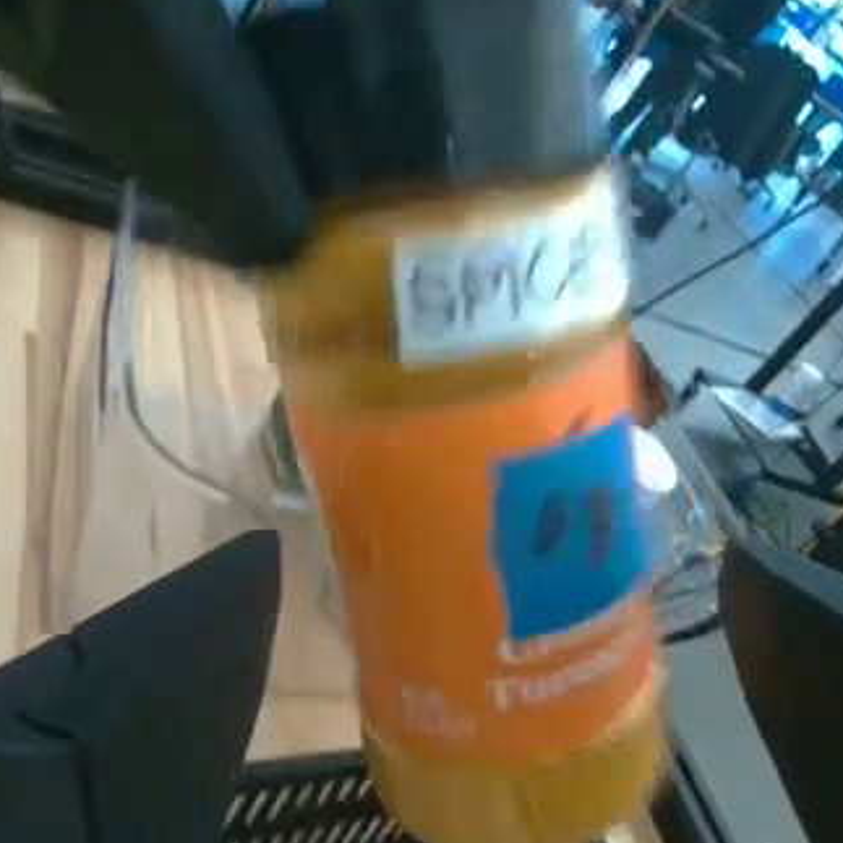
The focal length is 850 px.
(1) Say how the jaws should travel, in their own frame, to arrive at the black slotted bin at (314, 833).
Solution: left by 4.7 centimeters, down by 14.8 centimeters and forward by 9.6 centimeters
